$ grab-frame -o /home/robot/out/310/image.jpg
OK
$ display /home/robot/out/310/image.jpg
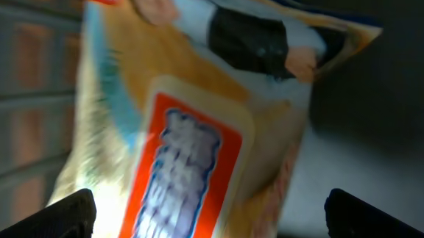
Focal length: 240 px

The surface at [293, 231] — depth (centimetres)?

roughly 14.3 centimetres

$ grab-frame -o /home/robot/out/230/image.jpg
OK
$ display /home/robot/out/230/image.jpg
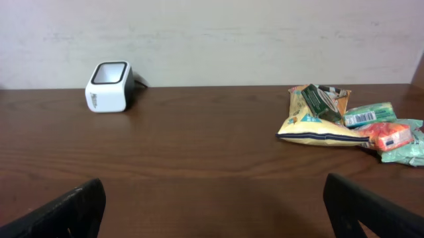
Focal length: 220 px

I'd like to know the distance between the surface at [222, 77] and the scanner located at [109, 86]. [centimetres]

roughly 29.7 centimetres

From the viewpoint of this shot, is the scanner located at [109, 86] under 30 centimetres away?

no

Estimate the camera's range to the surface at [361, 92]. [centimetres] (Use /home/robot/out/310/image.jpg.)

roughly 12.3 centimetres

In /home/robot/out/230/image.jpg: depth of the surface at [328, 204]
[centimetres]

roughly 9.2 centimetres

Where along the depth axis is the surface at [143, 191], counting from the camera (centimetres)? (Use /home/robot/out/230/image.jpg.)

roughly 30.5 centimetres

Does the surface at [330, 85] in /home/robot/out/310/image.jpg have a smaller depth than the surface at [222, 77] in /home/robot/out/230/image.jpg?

yes

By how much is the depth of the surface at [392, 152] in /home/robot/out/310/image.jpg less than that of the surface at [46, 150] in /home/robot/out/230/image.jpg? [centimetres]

26.6 centimetres

